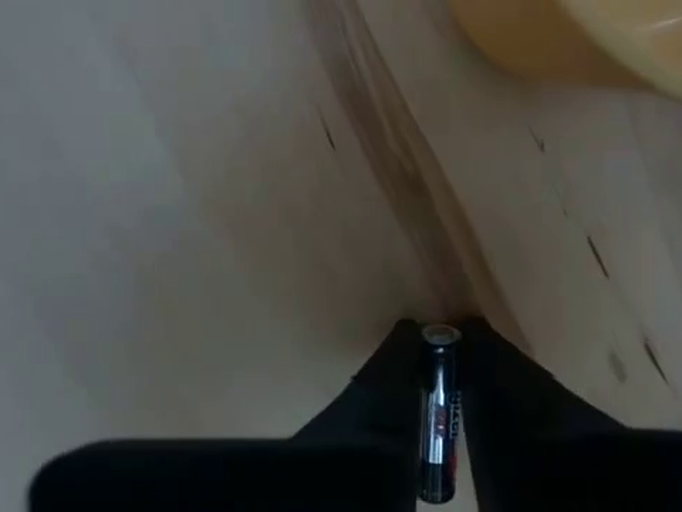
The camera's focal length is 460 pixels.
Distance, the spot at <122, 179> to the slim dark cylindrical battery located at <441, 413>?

82 mm.

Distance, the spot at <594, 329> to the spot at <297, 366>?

71 mm.

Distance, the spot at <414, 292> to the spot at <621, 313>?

50 mm.

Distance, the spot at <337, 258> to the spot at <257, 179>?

24 mm.

